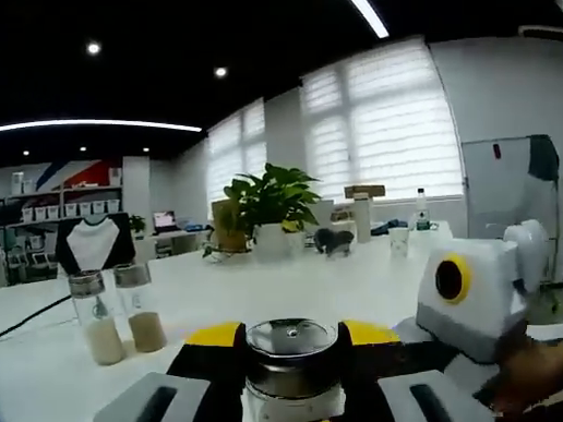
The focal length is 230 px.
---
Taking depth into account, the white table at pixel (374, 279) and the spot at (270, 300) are 24 cm apart.
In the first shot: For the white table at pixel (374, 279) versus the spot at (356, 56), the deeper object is the spot at (356, 56).
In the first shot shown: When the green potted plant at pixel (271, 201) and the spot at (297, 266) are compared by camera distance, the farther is the green potted plant at pixel (271, 201).
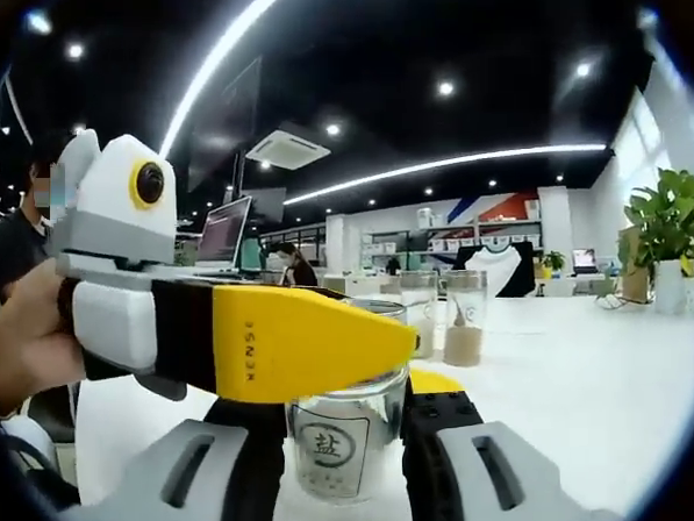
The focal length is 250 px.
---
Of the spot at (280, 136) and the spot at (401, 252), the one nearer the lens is the spot at (280, 136).
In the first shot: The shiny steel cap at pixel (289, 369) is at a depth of 8 cm.
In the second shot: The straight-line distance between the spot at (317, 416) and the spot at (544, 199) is 541 cm.
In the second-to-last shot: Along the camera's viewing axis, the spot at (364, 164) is 225 cm out.
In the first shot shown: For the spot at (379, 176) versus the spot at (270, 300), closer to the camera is the spot at (270, 300).
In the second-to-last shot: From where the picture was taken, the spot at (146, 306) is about 25 cm away.
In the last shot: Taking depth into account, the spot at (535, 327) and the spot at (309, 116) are 321 cm apart.
